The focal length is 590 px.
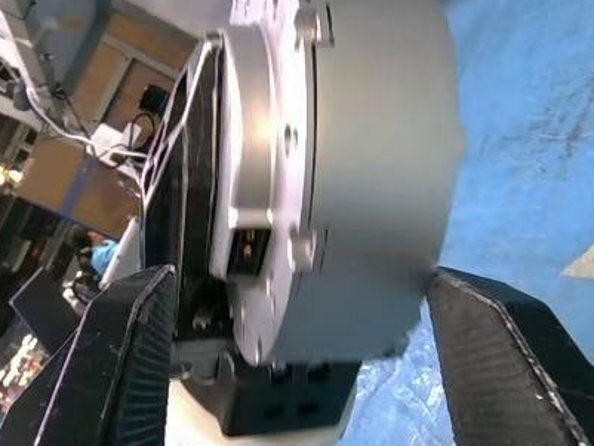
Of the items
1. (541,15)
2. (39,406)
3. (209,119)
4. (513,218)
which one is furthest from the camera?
(541,15)

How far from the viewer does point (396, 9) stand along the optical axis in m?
0.094

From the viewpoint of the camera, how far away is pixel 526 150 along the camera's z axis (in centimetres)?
35.8

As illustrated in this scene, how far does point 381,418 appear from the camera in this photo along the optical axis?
1.171ft

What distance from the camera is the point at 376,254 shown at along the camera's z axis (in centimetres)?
9.2

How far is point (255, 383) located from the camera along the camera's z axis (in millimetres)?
144

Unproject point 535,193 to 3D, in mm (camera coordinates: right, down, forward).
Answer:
(128, -16, 332)

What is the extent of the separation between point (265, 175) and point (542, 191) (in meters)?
0.266

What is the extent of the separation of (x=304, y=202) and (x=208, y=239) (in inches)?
1.41

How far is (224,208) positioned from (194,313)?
0.039 metres

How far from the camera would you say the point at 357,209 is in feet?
0.291

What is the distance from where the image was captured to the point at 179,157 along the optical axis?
0.115m

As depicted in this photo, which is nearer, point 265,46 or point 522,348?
point 522,348

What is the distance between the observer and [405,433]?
331 mm

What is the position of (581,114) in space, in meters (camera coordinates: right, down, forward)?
(0.151, -0.058, 0.331)

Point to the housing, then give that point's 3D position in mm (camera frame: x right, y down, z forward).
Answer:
(359, 171), at (9, -7, 87)

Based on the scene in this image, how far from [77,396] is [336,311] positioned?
46 mm

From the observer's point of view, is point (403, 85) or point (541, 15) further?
point (541, 15)
